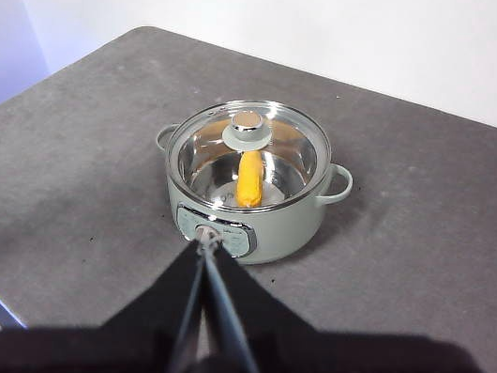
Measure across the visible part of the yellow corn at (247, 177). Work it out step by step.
Actual size ≈ 3.5 cm
Edge pixels: (238, 177), (261, 179)
Size in the image = sqrt((261 - 238)^2 + (179 - 177)^2) = 23 px
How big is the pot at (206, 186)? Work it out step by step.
Actual size ≈ 24.3 cm
Edge pixels: (173, 213), (329, 146)
Size in the image = sqrt((329 - 173)^2 + (213 - 146)^2) = 170 px
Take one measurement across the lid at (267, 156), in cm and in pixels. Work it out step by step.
Actual size ≈ 23.4 cm
Edge pixels: (167, 156), (329, 156)
Size in the image = 329 - 167 = 162 px
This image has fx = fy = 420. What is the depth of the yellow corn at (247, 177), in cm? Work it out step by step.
Distance = focal length * actual size / size in the image = 420 * 3.5 / 23 = 63.9 cm
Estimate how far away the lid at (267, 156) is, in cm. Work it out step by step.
Distance = focal length * actual size / size in the image = 420 * 23.4 / 162 = 60.7 cm
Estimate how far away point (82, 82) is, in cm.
101.9
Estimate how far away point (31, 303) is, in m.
0.61
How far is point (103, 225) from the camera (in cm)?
70.5
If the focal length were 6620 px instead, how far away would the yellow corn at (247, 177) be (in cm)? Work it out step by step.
Distance = focal length * actual size / size in the image = 6620 * 3.5 / 23 = 1007.4 cm
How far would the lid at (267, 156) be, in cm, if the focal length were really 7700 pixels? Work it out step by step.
Distance = focal length * actual size / size in the image = 7700 * 23.4 / 162 = 1112.2 cm
